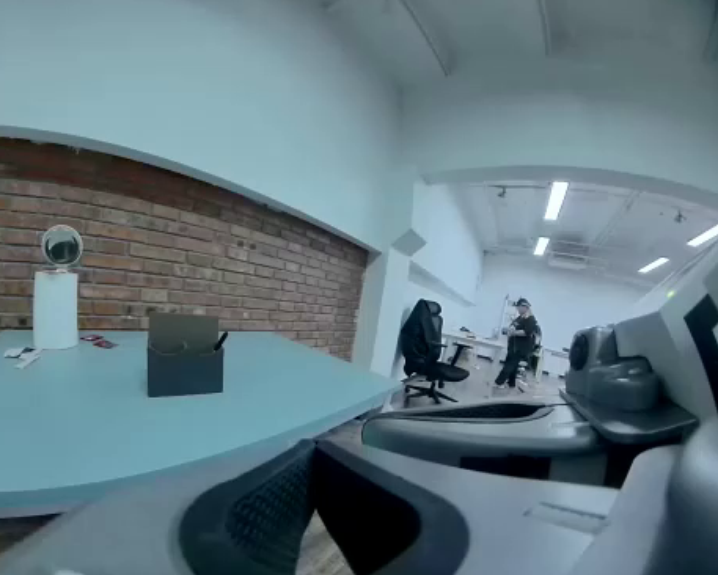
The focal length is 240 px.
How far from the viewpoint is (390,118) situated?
190.9 cm

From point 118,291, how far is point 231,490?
3.257 feet

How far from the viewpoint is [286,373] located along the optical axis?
0.630 m

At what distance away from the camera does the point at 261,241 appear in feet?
3.711

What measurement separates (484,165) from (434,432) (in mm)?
2014

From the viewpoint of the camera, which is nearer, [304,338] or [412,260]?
[304,338]

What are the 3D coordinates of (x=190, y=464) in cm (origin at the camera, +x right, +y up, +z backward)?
(-21.2, -22.8, -20.3)

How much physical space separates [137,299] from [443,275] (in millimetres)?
3288

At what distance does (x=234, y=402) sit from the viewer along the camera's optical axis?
1.272ft

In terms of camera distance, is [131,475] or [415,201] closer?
[131,475]

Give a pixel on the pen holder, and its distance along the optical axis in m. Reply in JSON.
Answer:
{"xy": [184, 357], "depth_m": 0.359}

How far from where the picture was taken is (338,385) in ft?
2.060

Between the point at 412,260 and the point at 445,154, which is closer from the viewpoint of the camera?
the point at 445,154

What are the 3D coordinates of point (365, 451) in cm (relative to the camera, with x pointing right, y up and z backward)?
(0.5, -6.8, -8.6)

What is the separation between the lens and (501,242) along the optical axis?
537.6cm

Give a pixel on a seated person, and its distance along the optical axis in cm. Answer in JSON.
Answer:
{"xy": [522, 343], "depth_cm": 350.0}

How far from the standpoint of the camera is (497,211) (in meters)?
4.256

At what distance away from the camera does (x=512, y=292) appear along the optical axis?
17.262 feet

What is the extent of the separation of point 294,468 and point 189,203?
1.085 meters
